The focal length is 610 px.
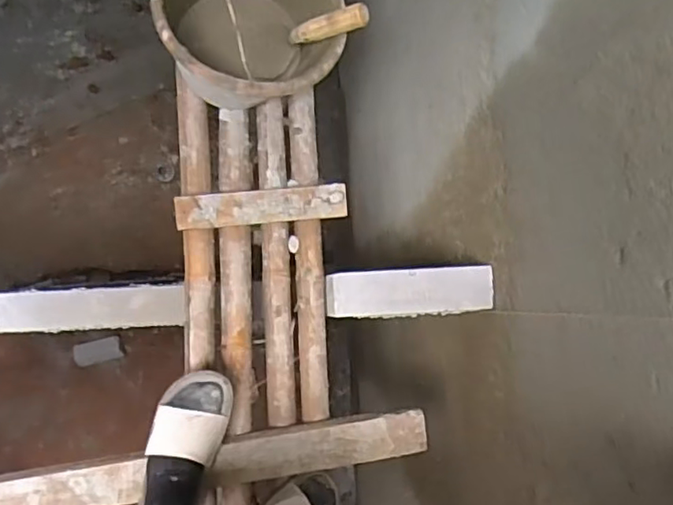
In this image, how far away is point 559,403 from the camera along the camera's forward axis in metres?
0.841

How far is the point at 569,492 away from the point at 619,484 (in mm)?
126

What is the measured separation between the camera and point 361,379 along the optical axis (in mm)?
2332

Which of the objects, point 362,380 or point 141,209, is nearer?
point 362,380

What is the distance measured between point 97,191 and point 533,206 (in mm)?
2148

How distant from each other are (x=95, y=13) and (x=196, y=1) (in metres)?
1.930

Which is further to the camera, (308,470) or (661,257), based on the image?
(308,470)

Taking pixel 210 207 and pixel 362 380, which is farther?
pixel 362 380

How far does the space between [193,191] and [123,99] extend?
171.1cm

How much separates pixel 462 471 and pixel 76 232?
201.9cm

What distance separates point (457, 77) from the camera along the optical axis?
3.929ft

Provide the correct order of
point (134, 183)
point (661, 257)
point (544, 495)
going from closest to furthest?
point (661, 257) < point (544, 495) < point (134, 183)

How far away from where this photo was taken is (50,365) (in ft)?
8.299

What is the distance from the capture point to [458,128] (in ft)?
3.933

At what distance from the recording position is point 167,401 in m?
0.908

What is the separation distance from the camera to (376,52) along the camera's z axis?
1864 millimetres

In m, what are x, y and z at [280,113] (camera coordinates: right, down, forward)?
(-0.102, -0.252, 1.102)

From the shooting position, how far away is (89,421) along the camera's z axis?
2.527 meters

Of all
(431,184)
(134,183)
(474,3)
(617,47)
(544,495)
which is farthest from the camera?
(134,183)

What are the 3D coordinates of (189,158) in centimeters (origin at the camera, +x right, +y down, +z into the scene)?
(-25.7, -16.3, 104.7)

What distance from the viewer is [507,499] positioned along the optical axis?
3.316ft

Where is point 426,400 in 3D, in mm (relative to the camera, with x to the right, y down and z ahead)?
(218, 363, 1508)

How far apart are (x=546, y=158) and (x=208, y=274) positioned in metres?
0.557
